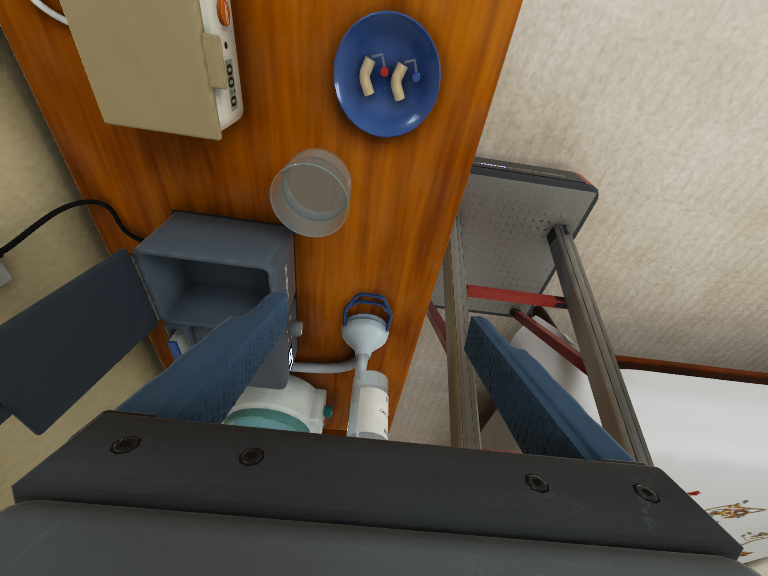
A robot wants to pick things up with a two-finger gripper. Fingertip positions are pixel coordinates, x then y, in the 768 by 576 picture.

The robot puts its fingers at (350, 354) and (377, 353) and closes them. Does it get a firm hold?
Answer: Yes

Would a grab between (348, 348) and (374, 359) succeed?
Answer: Yes

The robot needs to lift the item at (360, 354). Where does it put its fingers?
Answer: [[347, 347], [378, 351]]

